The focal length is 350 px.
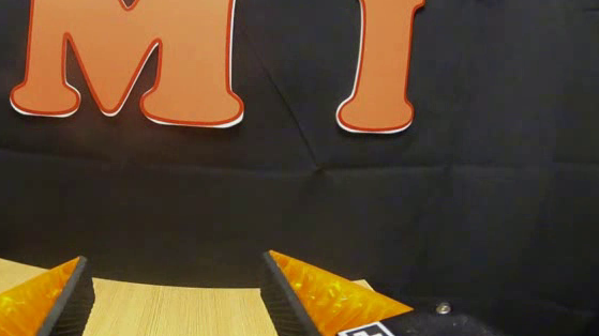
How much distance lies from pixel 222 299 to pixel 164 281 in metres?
0.125

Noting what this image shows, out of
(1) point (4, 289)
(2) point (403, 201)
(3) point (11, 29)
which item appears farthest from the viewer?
(2) point (403, 201)

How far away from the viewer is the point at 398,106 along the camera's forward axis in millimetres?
612

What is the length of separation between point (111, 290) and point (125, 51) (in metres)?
0.522

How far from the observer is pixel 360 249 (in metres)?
0.732

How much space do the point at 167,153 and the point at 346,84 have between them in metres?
0.322

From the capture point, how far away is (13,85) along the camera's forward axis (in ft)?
1.246

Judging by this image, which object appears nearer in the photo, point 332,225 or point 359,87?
point 359,87

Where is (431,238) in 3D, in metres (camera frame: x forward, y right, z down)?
(0.795, 0.339, 0.199)

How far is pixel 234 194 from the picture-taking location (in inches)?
22.58

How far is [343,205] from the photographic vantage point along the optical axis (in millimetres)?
660

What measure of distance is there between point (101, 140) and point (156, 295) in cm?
37.7

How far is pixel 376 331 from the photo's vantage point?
0.294ft

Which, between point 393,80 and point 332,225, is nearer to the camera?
point 393,80

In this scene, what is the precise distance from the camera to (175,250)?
59.8cm

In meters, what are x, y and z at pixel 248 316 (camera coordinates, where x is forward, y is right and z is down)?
(0.619, -0.072, 0.331)

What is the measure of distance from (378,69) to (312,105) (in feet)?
0.474

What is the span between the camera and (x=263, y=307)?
2.150 feet

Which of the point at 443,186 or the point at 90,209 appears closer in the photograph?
the point at 90,209

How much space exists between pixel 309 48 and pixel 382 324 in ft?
1.635

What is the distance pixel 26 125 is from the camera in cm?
41.2

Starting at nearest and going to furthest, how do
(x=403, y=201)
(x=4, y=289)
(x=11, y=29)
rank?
(x=11, y=29)
(x=4, y=289)
(x=403, y=201)

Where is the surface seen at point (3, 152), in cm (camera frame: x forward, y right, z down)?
(41.5, -48.5, -1.0)
